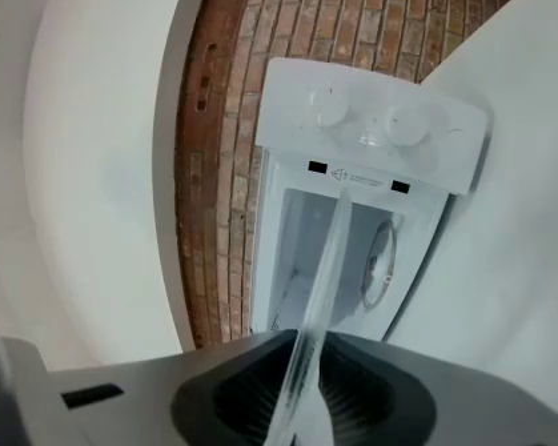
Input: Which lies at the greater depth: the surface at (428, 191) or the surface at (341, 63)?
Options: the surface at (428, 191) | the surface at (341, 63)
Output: the surface at (341, 63)
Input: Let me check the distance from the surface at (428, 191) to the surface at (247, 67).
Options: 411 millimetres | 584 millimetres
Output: 584 millimetres
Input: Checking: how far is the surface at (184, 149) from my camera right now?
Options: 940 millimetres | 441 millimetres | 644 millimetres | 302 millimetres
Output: 644 millimetres
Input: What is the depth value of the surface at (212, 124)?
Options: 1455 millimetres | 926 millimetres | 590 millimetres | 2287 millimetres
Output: 590 millimetres
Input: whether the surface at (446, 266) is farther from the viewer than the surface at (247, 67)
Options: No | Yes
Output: No
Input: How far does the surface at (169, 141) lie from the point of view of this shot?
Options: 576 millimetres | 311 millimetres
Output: 576 millimetres
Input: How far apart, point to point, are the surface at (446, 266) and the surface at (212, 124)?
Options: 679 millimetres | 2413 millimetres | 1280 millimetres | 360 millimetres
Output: 679 millimetres
